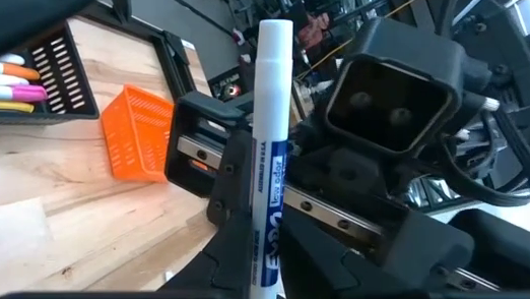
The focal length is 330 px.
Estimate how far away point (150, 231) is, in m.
0.43
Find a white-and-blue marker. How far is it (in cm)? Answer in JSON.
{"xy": [273, 64], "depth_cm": 8.9}
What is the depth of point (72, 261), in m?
0.31
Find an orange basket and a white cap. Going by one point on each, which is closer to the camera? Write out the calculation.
Orange basket: pixel (147, 123), depth ~ 48.4 cm
White cap: pixel (273, 40), depth ~ 8.9 cm
Compare the depths: 8.9 < 48.4
Answer: white cap
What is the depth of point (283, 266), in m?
0.10
